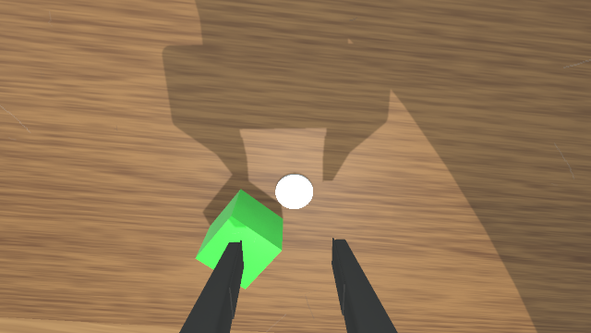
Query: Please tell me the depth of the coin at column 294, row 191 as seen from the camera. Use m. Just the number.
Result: 0.209
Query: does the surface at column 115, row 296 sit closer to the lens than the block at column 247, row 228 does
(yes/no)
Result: No.
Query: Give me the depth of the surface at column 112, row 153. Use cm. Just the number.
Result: 20.0
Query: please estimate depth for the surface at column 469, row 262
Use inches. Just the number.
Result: 9.2
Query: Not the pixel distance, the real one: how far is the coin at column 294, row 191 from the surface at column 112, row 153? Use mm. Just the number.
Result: 120
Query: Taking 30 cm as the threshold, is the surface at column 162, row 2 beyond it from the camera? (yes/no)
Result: No.
